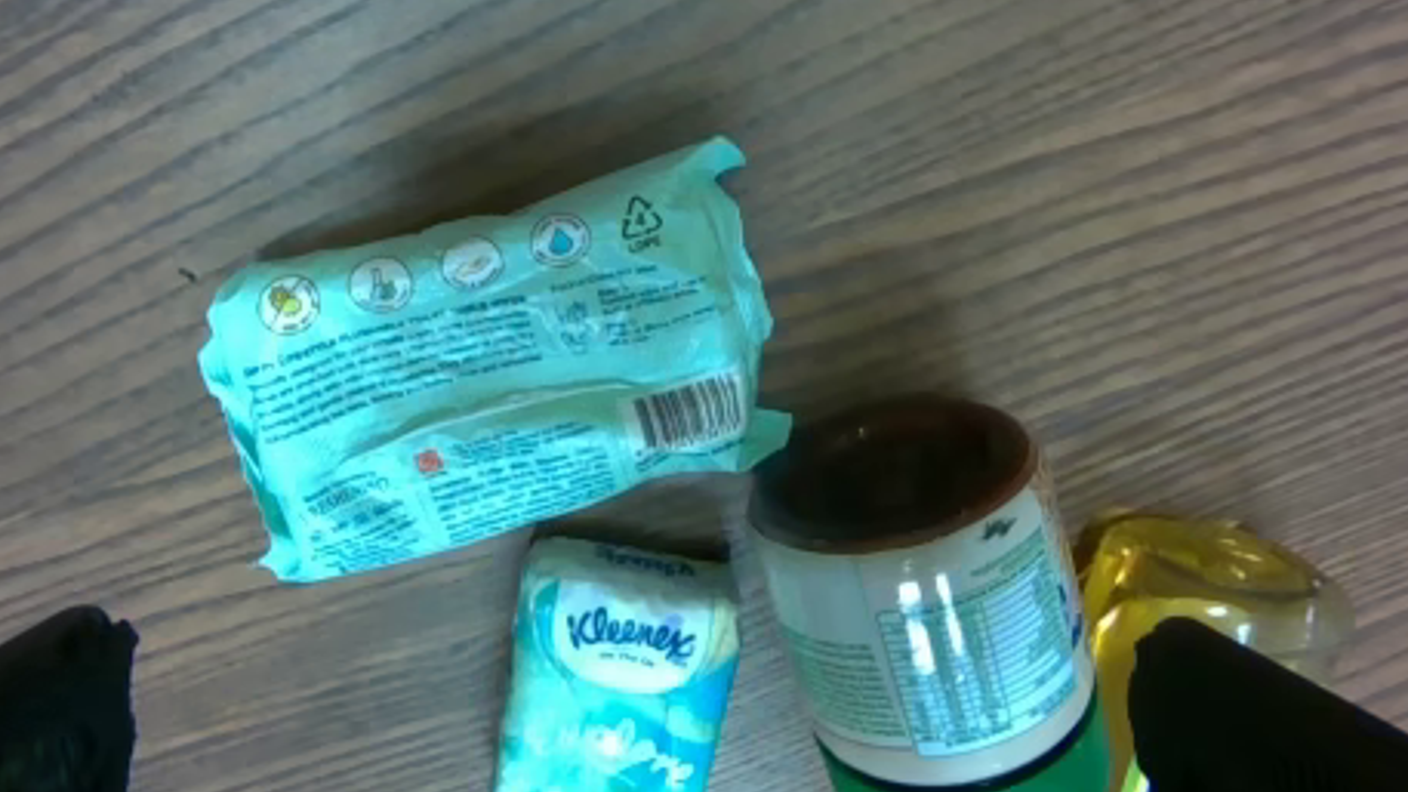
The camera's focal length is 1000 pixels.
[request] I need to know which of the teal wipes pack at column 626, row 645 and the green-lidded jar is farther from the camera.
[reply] The teal wipes pack
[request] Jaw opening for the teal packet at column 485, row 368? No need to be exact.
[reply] 3 inches
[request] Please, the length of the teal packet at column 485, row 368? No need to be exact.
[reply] 5 inches
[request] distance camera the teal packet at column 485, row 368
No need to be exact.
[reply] 9 inches
